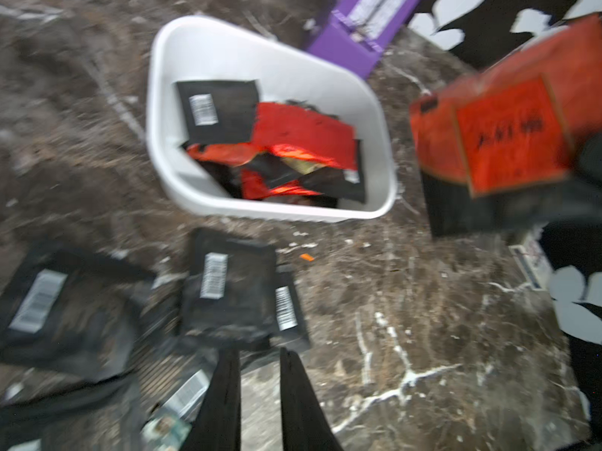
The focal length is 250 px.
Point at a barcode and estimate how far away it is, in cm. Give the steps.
Pixel: (34, 311)
Opposite edges: (26, 295), (50, 308)
Span in the image = √((50 - 26)² + (308 - 295)²) = 27 px
Real span ≈ 1.8 cm
Distance = focal length × real span / span in the image = 250 × 1.8 / 27 = 16.7 cm
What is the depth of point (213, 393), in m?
0.07
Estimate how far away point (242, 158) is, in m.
0.24
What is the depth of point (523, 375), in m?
0.39
